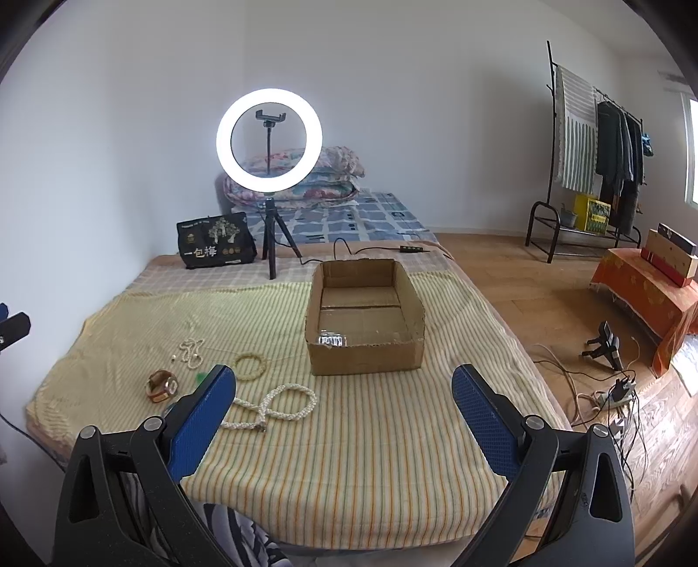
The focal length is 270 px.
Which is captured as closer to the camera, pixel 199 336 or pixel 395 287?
pixel 199 336

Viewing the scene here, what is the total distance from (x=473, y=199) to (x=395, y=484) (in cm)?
203.6

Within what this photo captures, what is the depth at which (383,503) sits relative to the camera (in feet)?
0.680

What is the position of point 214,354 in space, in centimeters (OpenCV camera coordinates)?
(-22.0, 11.1, 41.3)

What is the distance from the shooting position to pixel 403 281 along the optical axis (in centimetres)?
51.1

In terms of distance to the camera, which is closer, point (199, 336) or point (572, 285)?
point (199, 336)

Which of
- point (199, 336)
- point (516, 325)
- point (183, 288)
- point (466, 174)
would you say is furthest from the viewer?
point (466, 174)

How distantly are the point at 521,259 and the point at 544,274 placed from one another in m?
0.216

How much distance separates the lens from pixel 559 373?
683 mm

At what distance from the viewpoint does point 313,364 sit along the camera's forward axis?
361 mm

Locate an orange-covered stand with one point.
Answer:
(645,297)

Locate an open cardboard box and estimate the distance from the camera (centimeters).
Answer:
(364,318), 48.6 centimeters

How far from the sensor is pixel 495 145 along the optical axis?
1.562m

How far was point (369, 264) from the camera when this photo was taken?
1.847ft

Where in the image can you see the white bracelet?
(284, 403)

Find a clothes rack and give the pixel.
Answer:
(553, 131)

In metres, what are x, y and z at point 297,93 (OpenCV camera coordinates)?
(-0.310, -1.329, 1.446)

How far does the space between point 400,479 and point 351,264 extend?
423 mm

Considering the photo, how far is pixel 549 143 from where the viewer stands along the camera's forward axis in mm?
1470

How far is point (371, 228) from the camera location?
102.1 cm

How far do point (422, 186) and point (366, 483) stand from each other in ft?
6.203
